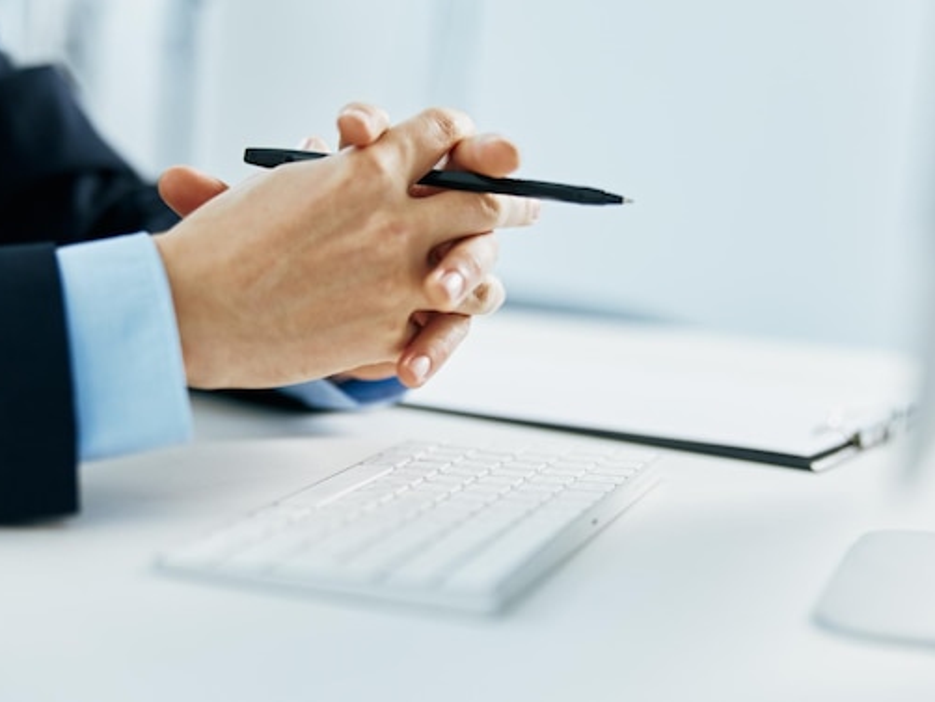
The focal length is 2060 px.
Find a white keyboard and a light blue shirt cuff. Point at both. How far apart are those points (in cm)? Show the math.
White keyboard: pixel (431, 524), depth ~ 71.4 cm
Light blue shirt cuff: pixel (123, 347), depth ~ 75.5 cm
Offset in the image plane ~ 12.9 cm
Depth offset = 75.5 - 71.4 = 4.1 cm
Total distance = sqrt(offset in the image plane**2 + depth offset**2) = sqrt(12.9**2 + 4.1**2) = 13.5 cm
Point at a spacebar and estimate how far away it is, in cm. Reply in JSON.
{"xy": [336, 486], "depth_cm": 76.9}
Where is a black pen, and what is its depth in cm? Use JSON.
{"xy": [462, 181], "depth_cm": 84.2}
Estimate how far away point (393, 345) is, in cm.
86.8
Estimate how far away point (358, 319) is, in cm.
83.5
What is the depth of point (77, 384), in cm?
75.3
